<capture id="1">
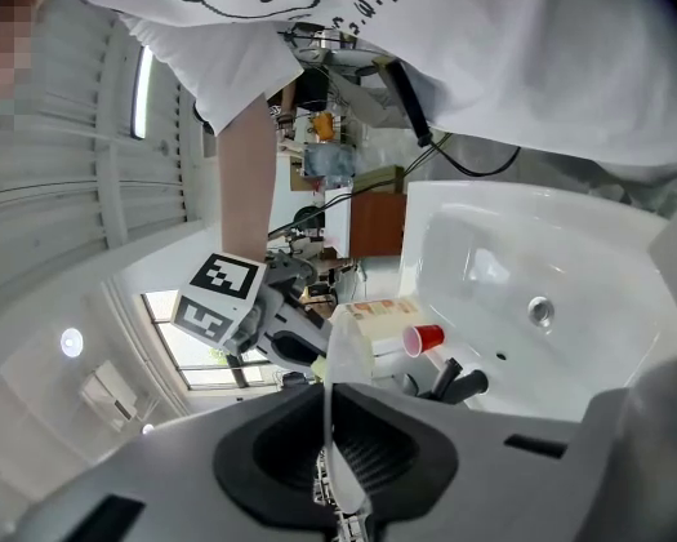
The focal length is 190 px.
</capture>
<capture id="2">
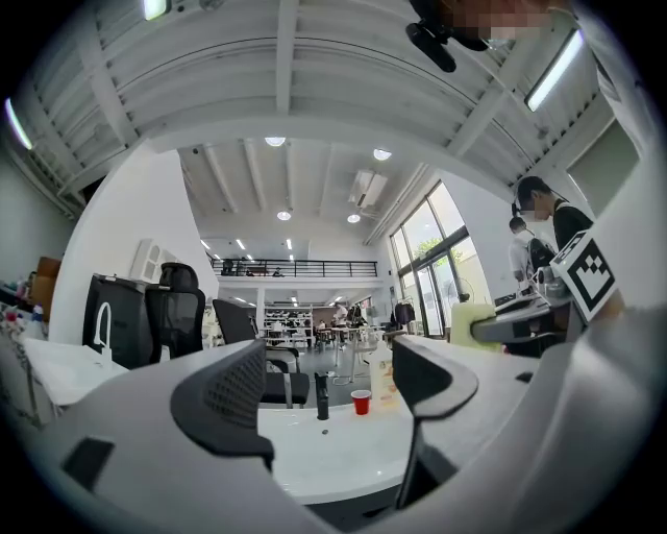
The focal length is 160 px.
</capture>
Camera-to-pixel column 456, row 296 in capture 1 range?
~1.3 feet
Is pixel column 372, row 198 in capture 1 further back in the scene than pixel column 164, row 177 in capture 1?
no
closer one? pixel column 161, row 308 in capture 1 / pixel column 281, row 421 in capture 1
pixel column 281, row 421 in capture 1
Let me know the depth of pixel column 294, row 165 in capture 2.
~15.0 feet
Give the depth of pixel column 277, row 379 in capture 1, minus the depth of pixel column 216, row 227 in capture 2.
-2.8 feet
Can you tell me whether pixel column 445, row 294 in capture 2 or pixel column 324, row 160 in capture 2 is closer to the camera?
pixel column 445, row 294 in capture 2
